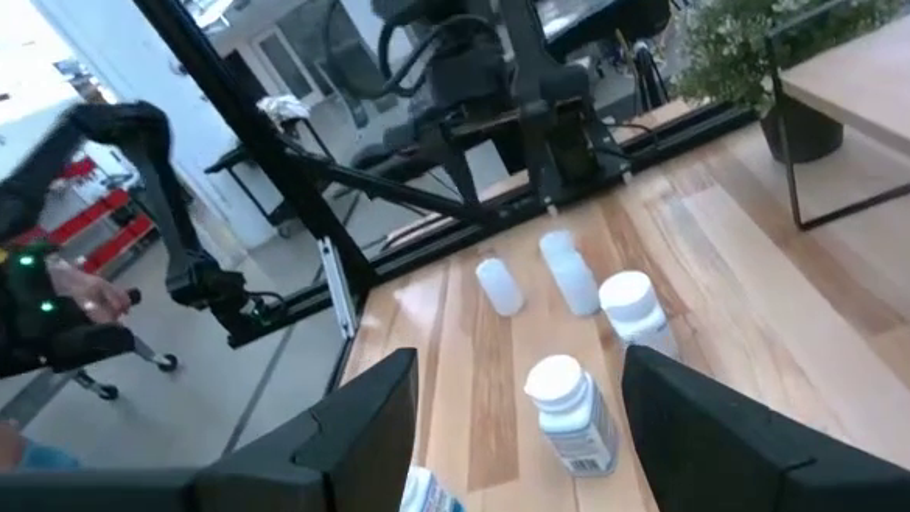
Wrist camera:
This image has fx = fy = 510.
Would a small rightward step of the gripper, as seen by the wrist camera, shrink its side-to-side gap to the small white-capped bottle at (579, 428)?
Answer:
Yes
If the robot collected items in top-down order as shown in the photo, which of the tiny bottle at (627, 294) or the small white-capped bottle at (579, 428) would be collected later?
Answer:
The small white-capped bottle
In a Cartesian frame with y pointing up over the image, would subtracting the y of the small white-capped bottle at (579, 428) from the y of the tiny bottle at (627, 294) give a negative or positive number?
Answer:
Positive
